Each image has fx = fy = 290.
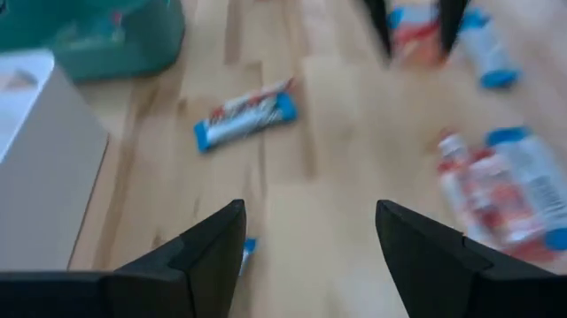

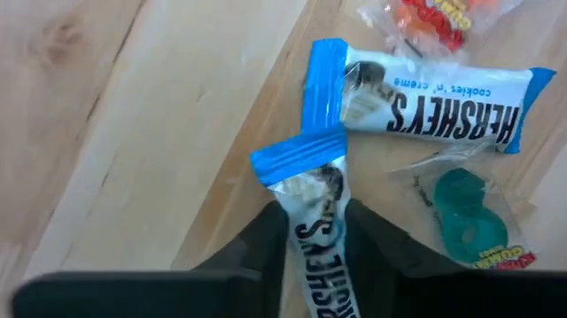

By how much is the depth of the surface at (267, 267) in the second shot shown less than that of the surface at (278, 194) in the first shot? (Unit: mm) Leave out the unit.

166

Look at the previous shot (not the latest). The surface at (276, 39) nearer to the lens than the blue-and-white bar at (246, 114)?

no

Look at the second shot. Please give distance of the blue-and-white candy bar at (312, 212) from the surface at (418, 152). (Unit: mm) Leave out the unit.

50

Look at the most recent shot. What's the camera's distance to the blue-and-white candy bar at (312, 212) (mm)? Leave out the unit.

89

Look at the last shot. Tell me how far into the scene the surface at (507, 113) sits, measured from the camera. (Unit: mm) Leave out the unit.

99

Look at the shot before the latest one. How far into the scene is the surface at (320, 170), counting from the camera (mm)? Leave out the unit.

236

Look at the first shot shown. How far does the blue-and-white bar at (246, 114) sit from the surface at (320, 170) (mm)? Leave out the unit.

86

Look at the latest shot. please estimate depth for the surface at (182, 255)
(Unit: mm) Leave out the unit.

104

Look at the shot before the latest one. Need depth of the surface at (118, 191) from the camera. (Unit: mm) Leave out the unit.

244

